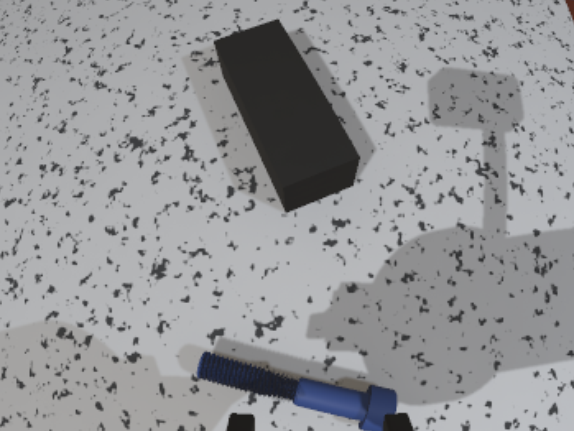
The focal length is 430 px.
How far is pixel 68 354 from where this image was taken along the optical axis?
234 millimetres

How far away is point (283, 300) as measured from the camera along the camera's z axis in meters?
0.240

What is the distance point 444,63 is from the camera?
295mm

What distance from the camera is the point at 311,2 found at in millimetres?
320

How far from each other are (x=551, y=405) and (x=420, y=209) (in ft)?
0.486

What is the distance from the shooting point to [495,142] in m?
0.271

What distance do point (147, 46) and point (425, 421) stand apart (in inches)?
12.81

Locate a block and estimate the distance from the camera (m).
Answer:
[287,115], 0.238 m

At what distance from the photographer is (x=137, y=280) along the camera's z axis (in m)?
0.248

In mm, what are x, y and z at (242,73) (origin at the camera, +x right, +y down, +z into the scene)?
(-27, -86, 250)

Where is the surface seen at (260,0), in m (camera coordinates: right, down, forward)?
(-0.022, -0.175, 0.323)

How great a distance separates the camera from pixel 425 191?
0.853 ft

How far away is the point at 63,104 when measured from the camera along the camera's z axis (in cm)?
29.8

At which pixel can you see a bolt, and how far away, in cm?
[303,390], 20.4 cm
